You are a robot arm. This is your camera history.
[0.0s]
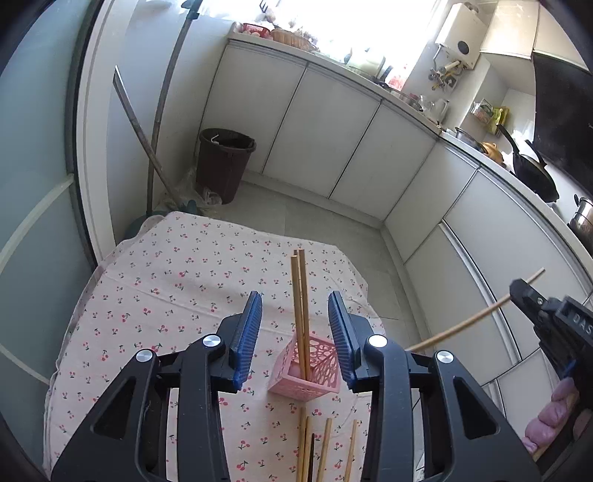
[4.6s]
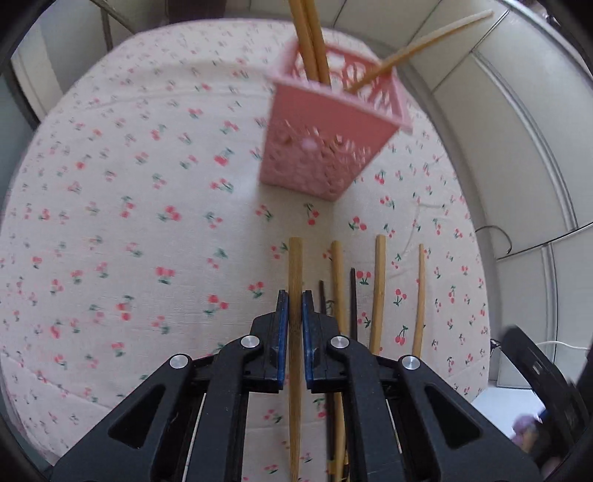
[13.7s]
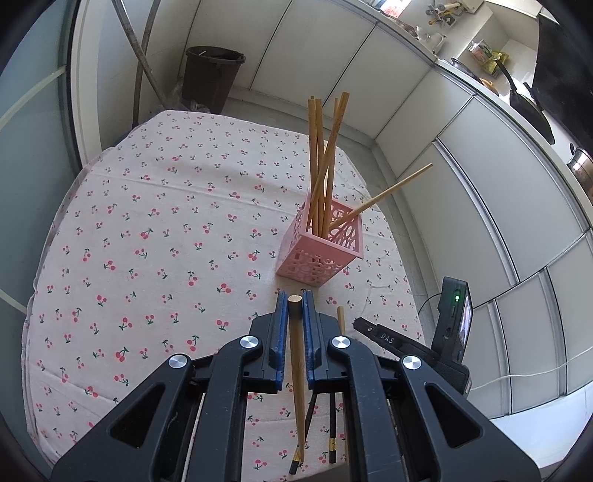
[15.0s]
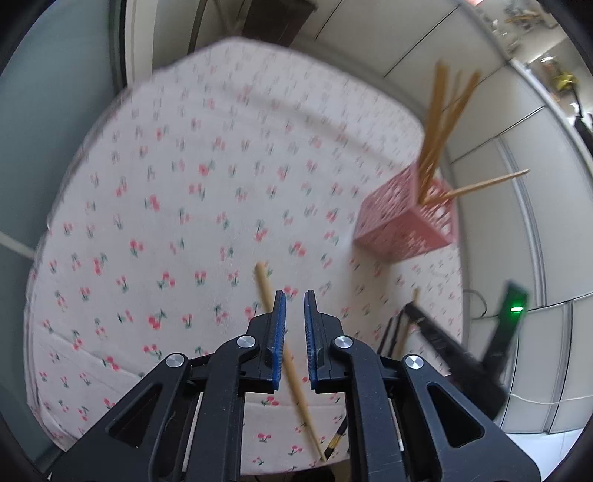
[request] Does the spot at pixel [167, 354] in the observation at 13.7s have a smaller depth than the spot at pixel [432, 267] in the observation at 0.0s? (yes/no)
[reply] Yes
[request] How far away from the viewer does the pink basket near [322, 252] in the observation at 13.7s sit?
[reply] 25.0 centimetres
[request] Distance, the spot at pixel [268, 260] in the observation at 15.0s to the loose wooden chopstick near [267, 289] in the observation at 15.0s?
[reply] 2.7 centimetres
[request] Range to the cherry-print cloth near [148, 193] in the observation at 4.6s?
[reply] 13.2 centimetres
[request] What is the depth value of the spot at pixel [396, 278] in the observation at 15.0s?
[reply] 27.7 centimetres
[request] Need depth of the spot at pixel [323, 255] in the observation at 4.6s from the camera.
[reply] 15.4 centimetres
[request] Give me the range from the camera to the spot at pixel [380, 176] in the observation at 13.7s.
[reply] 119.0 centimetres
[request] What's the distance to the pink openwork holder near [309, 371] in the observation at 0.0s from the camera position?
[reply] 28.7 centimetres
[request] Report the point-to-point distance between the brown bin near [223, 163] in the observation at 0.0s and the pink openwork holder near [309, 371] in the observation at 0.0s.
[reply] 80.7 centimetres
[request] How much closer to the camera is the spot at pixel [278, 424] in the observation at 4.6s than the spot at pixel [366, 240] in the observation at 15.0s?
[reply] 13.9 centimetres
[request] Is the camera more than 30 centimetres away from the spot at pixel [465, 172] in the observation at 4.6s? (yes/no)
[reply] Yes
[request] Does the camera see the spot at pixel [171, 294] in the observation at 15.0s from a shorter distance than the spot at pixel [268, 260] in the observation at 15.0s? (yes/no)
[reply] Yes
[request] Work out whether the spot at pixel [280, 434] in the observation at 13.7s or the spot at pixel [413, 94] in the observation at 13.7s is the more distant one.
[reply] The spot at pixel [413, 94] in the observation at 13.7s
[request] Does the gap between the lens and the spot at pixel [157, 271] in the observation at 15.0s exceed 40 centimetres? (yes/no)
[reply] No
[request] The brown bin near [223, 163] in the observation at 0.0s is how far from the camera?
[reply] 84.5 centimetres
